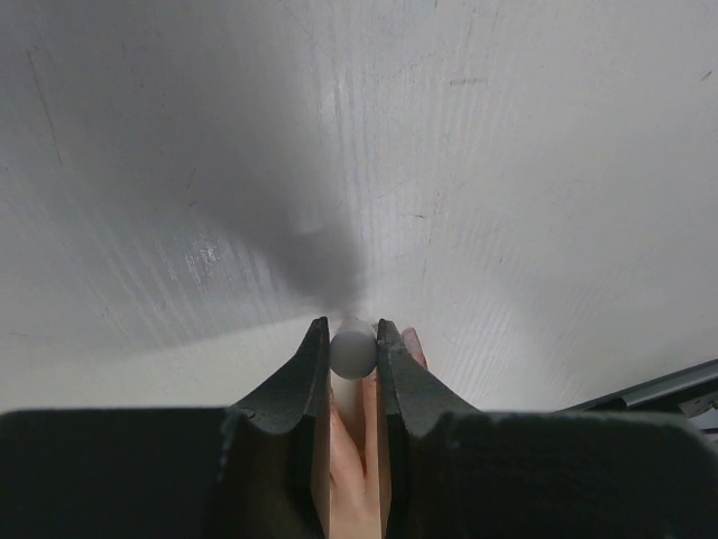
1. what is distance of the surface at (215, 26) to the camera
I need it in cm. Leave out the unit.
8.4
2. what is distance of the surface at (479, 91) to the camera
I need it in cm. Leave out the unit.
11.2
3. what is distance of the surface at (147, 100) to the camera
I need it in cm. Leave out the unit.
9.0
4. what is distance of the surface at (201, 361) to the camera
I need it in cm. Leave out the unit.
15.8
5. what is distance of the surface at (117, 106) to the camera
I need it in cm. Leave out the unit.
8.9
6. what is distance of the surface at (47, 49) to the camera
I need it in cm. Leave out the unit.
7.9
